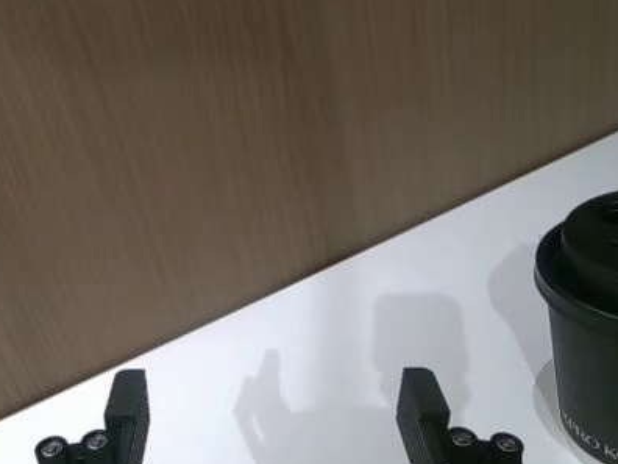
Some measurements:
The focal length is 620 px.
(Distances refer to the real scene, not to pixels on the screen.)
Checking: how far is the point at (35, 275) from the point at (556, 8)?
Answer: about 0.428 m
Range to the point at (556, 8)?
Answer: about 0.496 m
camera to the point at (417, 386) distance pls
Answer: about 0.178 m
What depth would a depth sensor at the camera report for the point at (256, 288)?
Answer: about 0.434 m
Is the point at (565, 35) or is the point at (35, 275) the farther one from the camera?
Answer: the point at (565, 35)
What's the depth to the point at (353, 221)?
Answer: about 0.461 m
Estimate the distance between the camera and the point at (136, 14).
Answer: about 0.328 m
